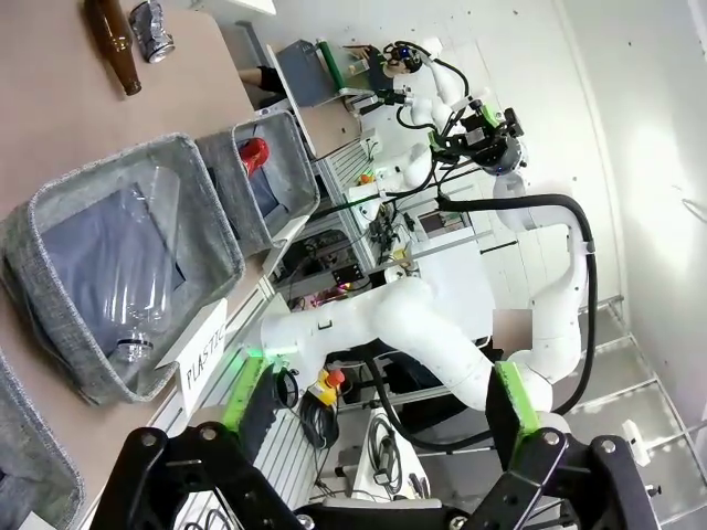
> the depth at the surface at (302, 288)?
2087 millimetres
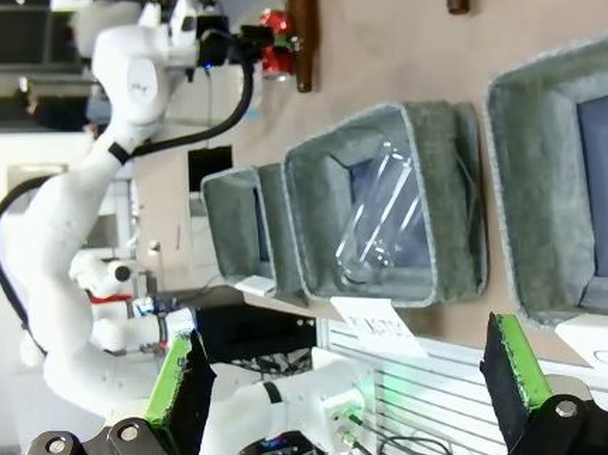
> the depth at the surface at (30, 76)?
4733 millimetres
